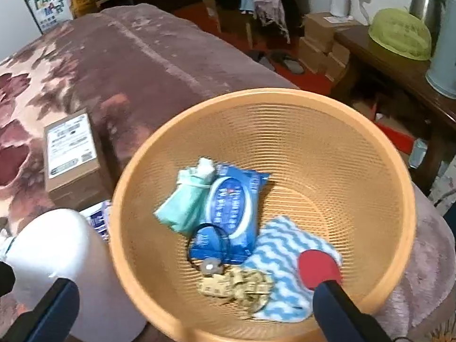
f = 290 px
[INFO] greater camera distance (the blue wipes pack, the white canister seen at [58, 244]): the blue wipes pack
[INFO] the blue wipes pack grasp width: 6.2 cm
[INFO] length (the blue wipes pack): 10.7 cm
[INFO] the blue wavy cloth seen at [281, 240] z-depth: 28.5 cm
